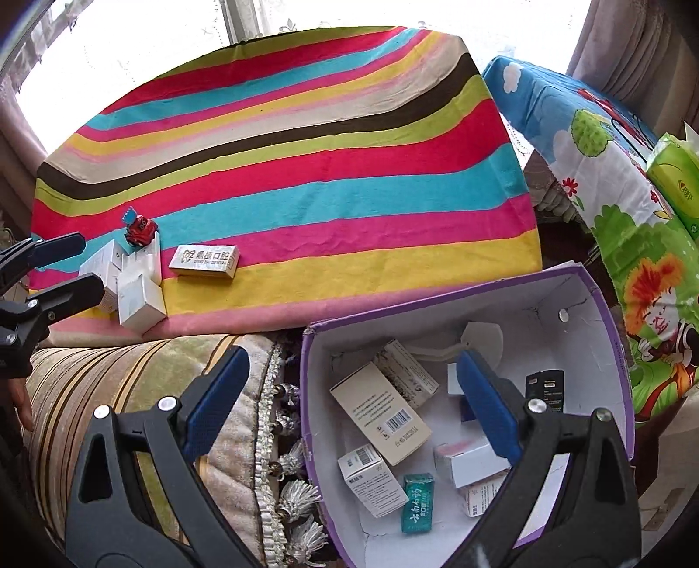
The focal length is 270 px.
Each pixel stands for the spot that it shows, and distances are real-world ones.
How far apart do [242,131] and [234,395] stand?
454 mm

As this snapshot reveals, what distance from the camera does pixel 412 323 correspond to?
24.8cm

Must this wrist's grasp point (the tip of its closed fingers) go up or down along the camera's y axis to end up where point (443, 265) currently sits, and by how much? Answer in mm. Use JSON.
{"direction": "up", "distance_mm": 42}

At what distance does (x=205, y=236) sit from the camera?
0.278 meters

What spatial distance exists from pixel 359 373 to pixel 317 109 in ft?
1.383

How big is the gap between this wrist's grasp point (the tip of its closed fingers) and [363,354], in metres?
0.172

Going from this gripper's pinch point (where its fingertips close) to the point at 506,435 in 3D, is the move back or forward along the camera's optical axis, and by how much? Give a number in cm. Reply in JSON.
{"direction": "back", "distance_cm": 6.7}

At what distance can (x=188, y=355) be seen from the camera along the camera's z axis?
0.572ft

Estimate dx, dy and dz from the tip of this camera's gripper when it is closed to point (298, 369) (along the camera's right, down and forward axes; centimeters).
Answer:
(-5.2, 5.4, 10.4)

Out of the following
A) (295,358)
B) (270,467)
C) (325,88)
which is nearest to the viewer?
(270,467)

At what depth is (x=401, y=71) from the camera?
1.239ft

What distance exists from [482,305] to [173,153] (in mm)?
567

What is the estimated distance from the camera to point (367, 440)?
0.251m

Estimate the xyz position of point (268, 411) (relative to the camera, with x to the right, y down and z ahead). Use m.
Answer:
(-0.063, 0.103, 0.172)

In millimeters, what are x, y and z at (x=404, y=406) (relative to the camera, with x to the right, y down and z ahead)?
(48, 126, 227)

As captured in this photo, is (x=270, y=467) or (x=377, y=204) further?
(x=377, y=204)

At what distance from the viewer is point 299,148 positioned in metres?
0.352

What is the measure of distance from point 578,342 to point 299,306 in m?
0.326

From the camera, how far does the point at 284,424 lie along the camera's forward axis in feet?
0.565

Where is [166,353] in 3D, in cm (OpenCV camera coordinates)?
(-15.0, 6.6, 17.0)

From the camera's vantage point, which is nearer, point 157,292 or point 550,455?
point 550,455

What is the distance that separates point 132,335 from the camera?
21.0 centimetres

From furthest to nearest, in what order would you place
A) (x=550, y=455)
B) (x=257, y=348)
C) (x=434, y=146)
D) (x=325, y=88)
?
(x=325, y=88) → (x=434, y=146) → (x=257, y=348) → (x=550, y=455)

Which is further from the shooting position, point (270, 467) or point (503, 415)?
point (270, 467)

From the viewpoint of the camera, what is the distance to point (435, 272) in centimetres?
23.9

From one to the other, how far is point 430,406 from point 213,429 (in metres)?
0.256

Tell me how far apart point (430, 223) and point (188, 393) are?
256 mm
